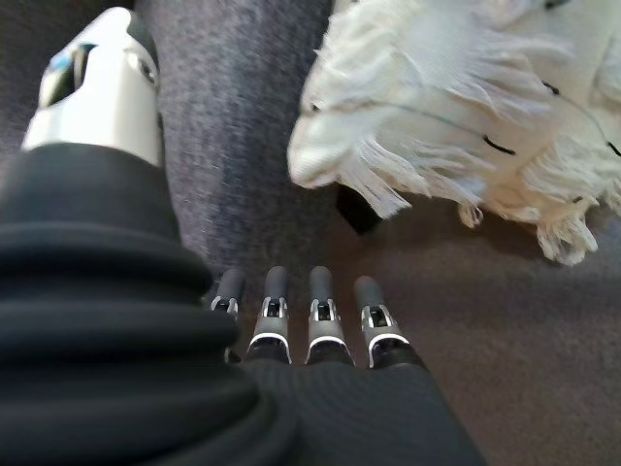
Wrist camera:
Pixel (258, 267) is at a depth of 12.8 in.
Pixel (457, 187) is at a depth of 9.4 in.
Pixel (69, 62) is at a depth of 2.5 in.
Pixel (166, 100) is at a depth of 12.9 in.
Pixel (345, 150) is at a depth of 8.4 in.
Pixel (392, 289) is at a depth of 23.3 in.
